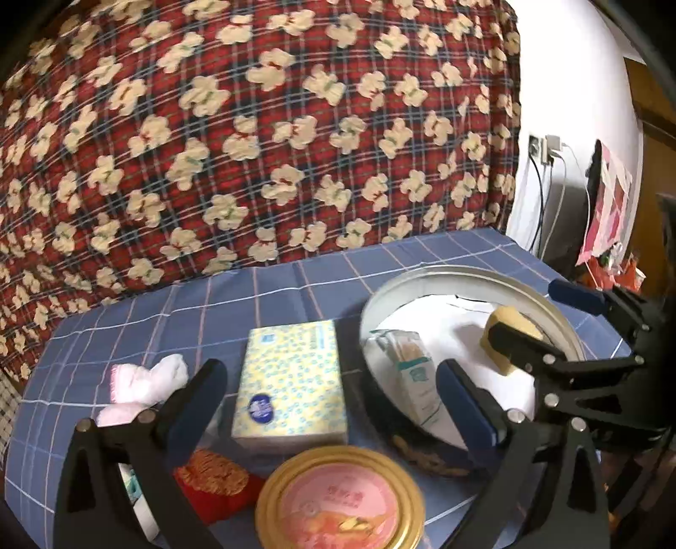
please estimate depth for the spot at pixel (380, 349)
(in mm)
Around 246 millimetres.
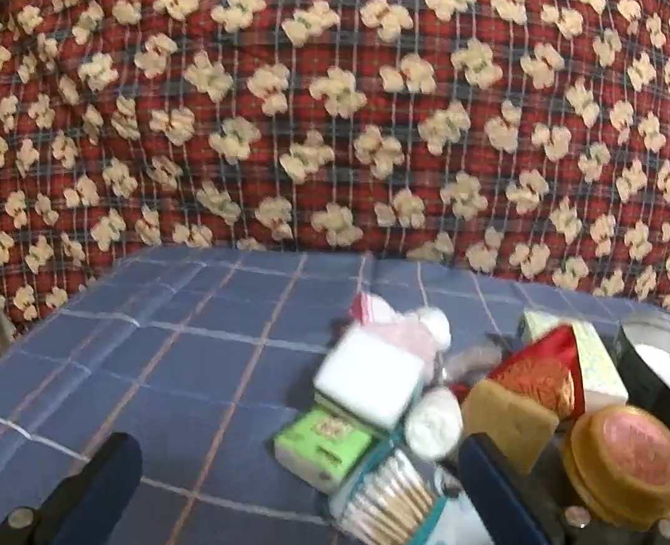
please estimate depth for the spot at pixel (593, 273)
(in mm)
Around 592 millimetres.
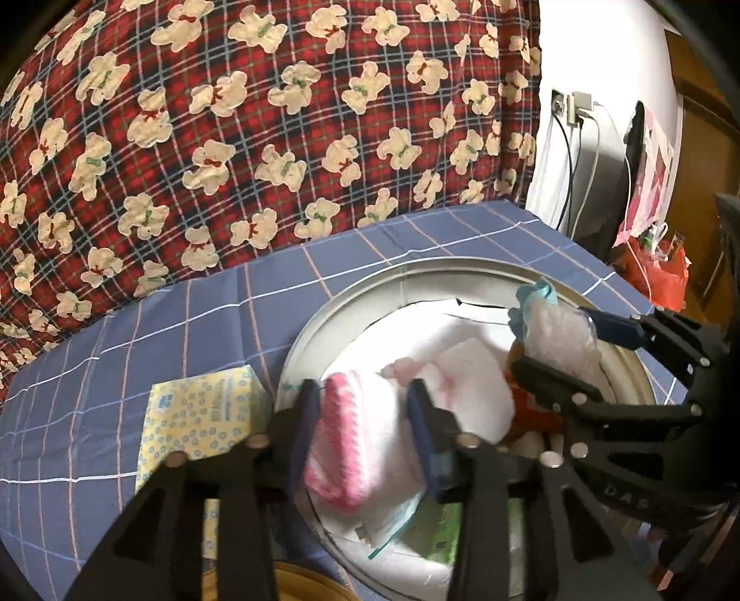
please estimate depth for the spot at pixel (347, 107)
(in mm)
Around 314 millimetres.
